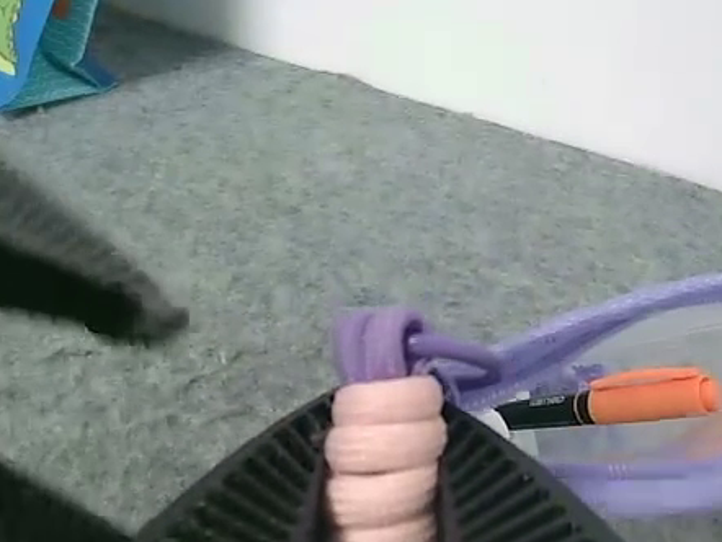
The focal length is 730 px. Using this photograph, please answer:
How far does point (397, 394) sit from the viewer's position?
0.107 m

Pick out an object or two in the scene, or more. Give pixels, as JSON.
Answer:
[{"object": "orange-capped marker", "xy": [647, 399]}]

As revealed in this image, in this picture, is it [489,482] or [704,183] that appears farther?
[704,183]

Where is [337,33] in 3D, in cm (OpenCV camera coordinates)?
(-1.8, -18.6, 57.9)

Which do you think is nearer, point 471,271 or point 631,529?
point 631,529

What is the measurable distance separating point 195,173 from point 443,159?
0.165 m

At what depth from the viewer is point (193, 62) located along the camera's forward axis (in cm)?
61.2

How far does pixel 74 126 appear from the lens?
1.756ft

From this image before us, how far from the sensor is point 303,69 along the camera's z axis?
606 millimetres

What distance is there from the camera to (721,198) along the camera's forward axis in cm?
47.3

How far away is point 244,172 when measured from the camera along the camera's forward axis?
493 millimetres

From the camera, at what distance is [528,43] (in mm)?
501

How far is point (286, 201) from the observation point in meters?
0.470

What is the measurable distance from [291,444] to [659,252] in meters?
0.376

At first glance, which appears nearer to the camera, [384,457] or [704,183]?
[384,457]

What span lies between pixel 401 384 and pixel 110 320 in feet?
0.265

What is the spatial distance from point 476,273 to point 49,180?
27.4 centimetres

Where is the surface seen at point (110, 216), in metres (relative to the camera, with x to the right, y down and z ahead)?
(-0.148, -0.033, 0.457)
